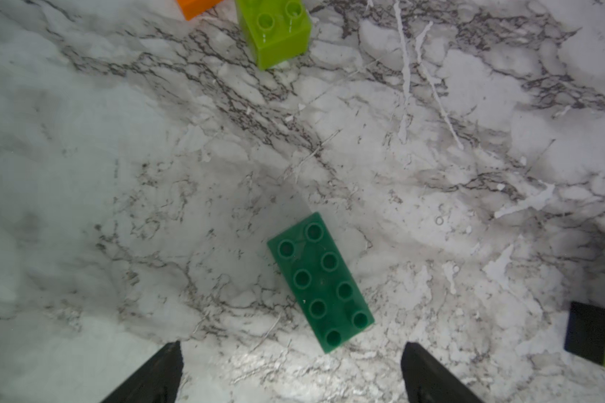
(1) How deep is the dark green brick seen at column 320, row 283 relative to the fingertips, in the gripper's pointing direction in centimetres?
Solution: 3.5
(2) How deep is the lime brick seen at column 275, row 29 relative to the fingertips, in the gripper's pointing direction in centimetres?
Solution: 8.9
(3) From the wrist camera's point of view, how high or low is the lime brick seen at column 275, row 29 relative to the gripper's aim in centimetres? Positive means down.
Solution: -11.2
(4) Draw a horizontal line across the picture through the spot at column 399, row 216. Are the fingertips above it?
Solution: no
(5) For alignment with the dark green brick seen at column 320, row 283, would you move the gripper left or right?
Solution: right
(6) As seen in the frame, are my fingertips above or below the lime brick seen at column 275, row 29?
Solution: below
